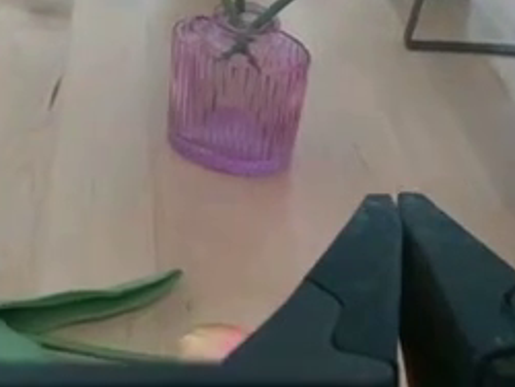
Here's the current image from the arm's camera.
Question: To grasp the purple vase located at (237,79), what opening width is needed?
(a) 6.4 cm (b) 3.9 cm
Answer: (a)

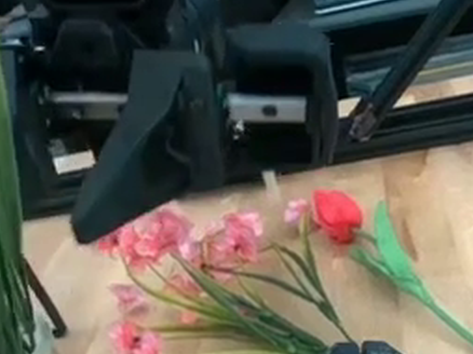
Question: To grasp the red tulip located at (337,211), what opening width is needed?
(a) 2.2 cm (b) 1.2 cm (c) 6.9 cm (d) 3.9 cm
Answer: (d)

